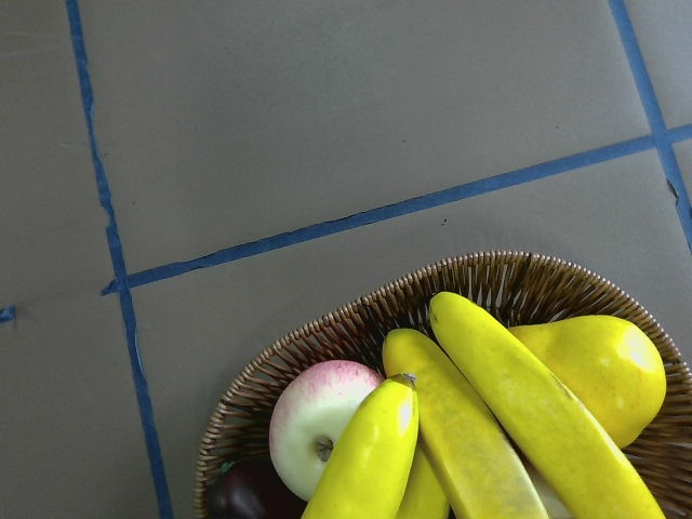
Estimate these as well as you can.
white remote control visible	No
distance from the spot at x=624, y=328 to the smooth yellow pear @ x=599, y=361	3 cm
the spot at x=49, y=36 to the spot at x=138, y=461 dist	30 cm
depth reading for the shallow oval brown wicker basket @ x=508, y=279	29 cm
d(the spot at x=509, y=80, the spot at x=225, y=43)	20 cm
